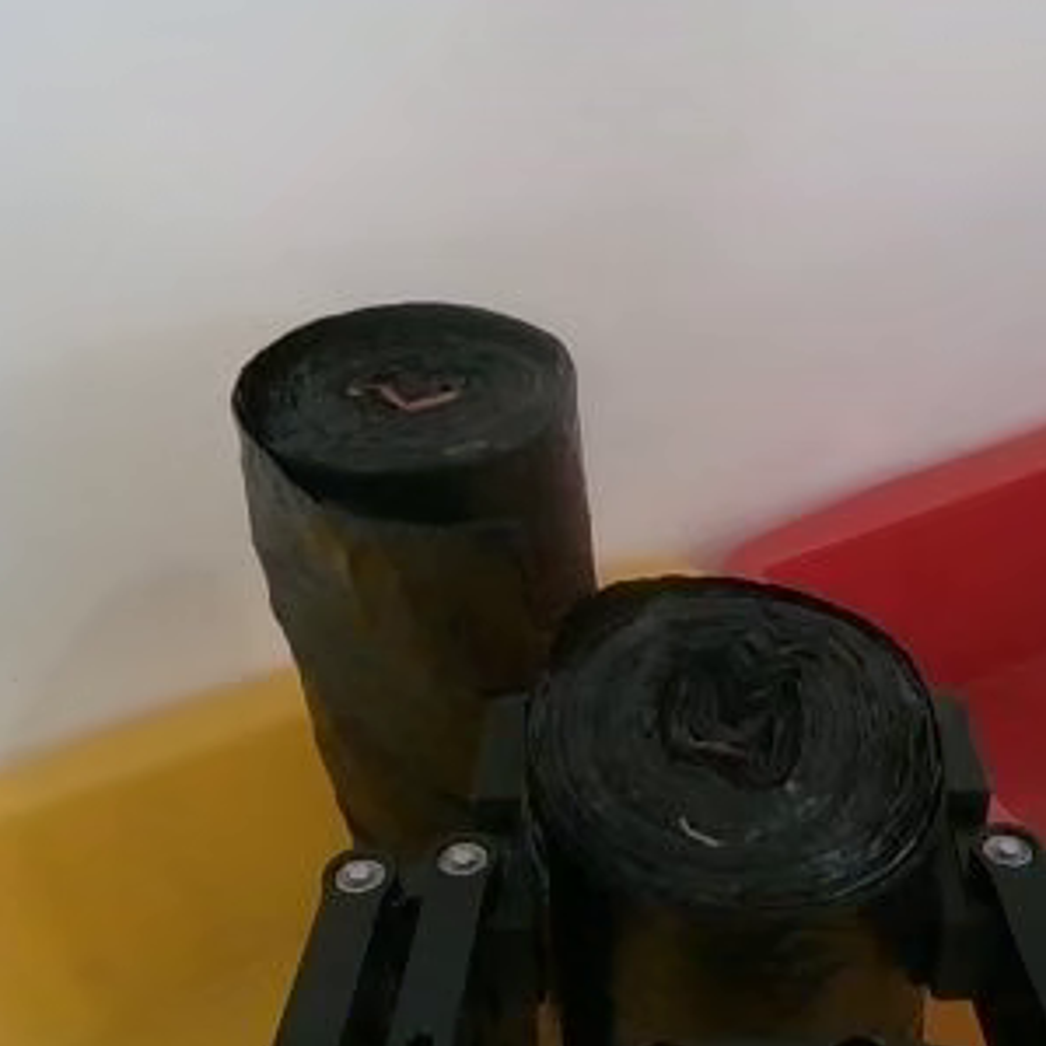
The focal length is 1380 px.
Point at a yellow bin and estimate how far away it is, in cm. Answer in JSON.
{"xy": [78, 932], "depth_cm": 28.1}
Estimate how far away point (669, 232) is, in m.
0.276
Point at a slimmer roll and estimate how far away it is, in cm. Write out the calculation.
Position in the image: (404, 432)
Edges: (272, 597), (590, 551)
Apparent size = √((590 − 272)² + (597 − 551)²) = 321 px
Real size ≈ 4.6 cm
Depth = focal length × real size / apparent size = 1380 × 4.6 / 321 = 19.8 cm
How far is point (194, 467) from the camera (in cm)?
25.7
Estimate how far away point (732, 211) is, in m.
0.280
